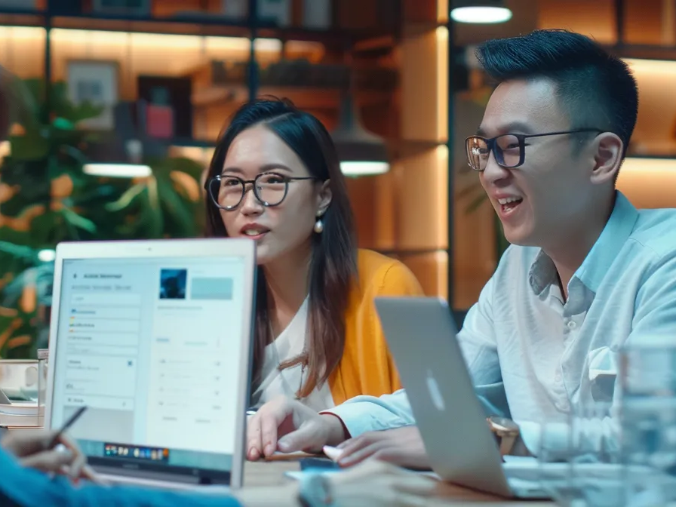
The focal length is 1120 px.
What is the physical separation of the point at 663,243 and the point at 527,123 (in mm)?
329

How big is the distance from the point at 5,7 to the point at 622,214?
371 centimetres

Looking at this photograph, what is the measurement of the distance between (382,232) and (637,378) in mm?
4521

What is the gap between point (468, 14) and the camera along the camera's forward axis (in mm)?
5047

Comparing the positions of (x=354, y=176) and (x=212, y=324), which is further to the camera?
(x=354, y=176)

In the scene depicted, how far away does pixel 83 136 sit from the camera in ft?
15.7

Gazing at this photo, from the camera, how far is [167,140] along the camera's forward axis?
17.0 feet

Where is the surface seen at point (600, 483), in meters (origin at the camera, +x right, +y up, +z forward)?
(0.26, -0.23, 1.13)

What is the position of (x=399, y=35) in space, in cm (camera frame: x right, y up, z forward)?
(30, 105, 542)

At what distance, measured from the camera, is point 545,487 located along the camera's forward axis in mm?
1260

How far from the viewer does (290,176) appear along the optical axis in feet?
7.86

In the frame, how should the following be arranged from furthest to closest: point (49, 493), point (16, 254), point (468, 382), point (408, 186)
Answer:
point (408, 186) → point (16, 254) → point (468, 382) → point (49, 493)

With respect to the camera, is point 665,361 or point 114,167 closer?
point 665,361

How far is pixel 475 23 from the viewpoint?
5293 mm

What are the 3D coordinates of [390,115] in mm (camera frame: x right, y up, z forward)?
(258, 681, 5511)

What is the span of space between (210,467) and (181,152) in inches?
159

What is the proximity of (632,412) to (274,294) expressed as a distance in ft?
4.53

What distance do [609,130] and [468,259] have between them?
129 inches

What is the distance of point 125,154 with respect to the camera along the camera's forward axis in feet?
16.6

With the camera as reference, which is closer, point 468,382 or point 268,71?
point 468,382

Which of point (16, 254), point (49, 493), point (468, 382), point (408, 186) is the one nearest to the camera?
point (49, 493)

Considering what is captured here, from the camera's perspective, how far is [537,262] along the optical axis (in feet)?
7.14

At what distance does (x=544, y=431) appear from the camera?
1.27m
